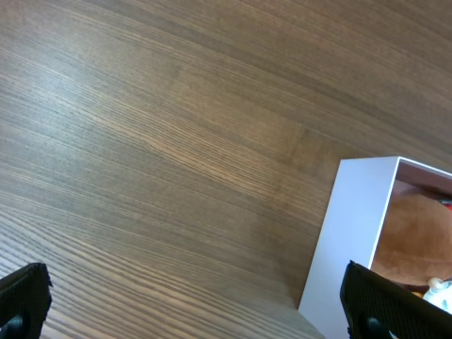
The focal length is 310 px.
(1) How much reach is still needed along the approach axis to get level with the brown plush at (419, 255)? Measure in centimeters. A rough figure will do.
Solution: 16 centimeters more.
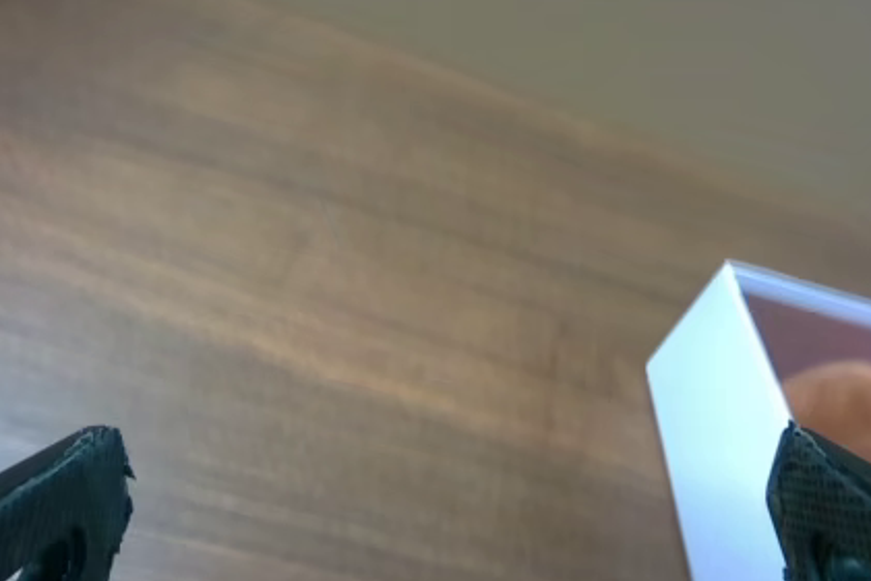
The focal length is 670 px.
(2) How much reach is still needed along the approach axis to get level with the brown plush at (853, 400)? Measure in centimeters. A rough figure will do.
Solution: 18 centimeters more.
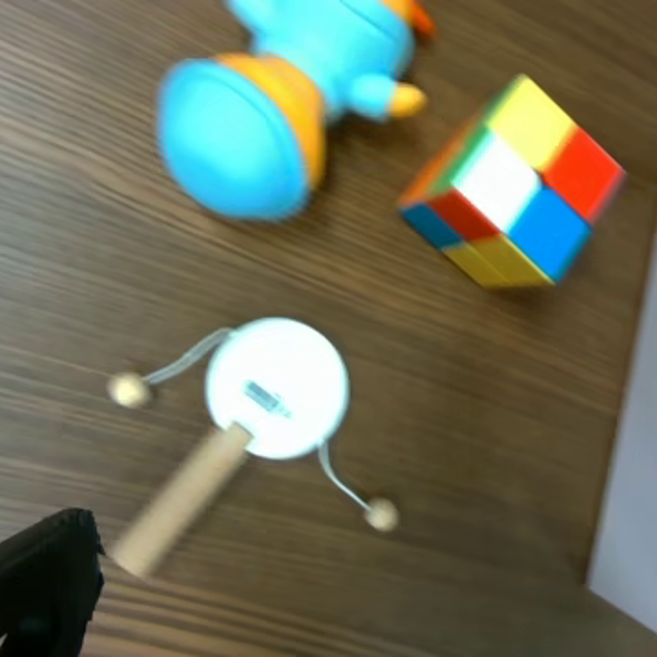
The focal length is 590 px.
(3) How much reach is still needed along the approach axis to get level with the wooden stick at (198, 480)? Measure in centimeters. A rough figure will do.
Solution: 9 centimeters more.
